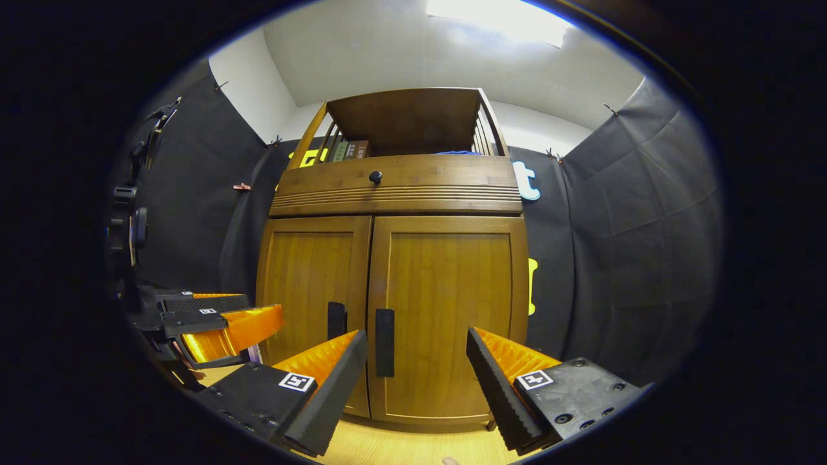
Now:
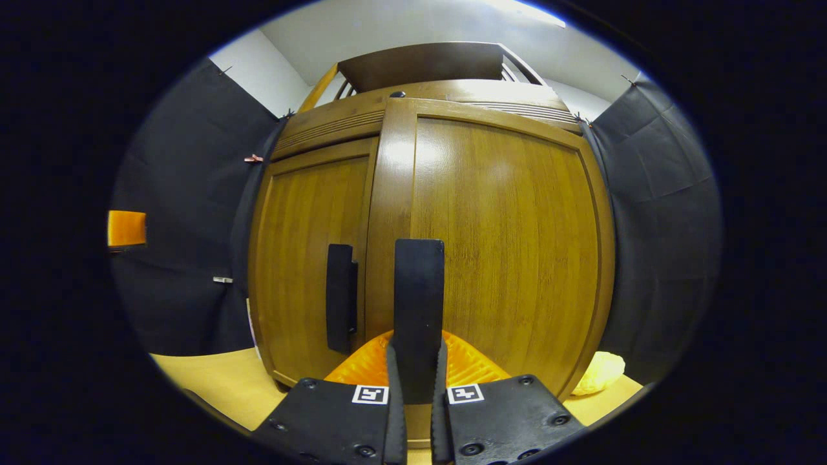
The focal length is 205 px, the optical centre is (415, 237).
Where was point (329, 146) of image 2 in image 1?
[321, 217]
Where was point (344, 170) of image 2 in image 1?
[334, 242]
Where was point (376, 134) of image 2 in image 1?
[359, 215]
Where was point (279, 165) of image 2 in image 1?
[278, 222]
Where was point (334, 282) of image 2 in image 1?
[333, 326]
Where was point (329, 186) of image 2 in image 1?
[323, 253]
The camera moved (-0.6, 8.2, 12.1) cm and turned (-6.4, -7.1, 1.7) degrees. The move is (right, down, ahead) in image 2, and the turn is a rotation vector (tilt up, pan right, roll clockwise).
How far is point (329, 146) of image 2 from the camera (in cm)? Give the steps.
In image 1: (321, 217)
Lens distortion: too large to triangulate
Depth ≈ 29.1 cm
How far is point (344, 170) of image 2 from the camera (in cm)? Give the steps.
In image 1: (334, 242)
Lens distortion: too large to triangulate
Depth ≈ 27.4 cm
